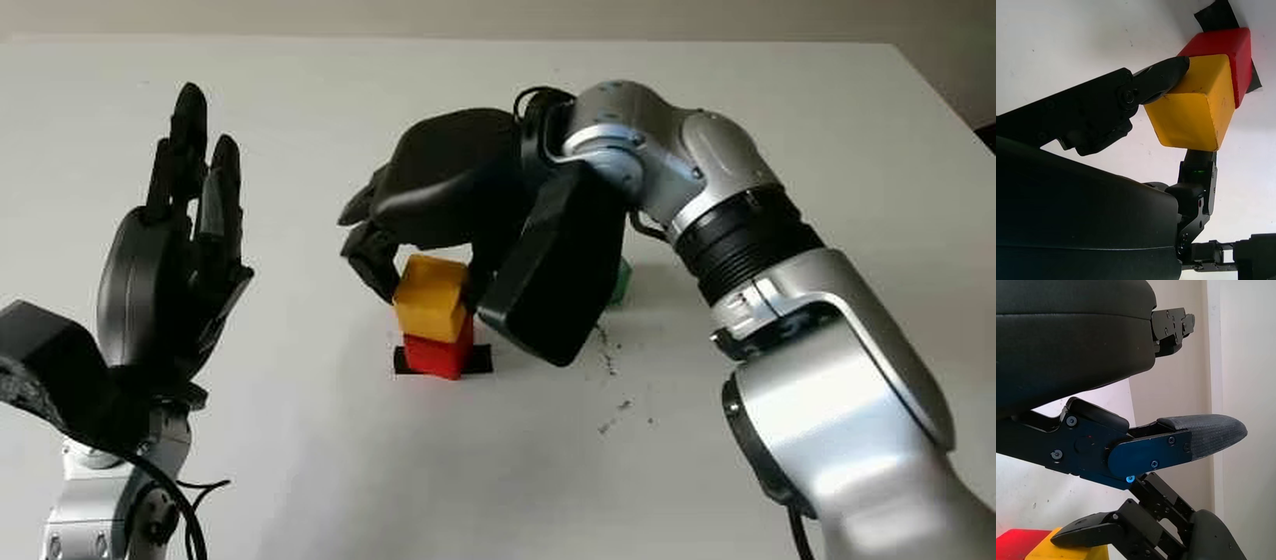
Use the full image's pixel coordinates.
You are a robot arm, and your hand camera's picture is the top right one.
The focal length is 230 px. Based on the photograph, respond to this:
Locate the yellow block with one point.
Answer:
(1192, 111)

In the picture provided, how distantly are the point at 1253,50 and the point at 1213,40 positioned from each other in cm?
4.2

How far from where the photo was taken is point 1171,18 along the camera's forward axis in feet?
0.671

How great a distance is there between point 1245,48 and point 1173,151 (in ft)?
0.620

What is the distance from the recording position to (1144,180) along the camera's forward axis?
0.431m

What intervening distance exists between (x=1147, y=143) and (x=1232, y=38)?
0.208 metres

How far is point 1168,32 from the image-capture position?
0.215 metres

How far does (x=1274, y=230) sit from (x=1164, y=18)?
33.8 cm

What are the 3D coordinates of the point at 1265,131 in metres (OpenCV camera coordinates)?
(0.137, -0.008, 0.230)

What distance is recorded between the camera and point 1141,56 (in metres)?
0.249

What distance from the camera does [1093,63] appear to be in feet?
0.962

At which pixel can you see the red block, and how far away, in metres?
[1230, 55], 0.148 metres

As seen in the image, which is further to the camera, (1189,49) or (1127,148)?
(1127,148)

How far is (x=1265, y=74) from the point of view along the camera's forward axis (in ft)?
0.632

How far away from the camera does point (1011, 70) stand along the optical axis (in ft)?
1.326

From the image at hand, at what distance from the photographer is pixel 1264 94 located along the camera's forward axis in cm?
20.4

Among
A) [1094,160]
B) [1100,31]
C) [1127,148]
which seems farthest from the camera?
[1094,160]

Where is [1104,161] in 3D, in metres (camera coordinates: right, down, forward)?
(-0.060, 0.041, 0.454)

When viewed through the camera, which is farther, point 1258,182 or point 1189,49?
point 1258,182
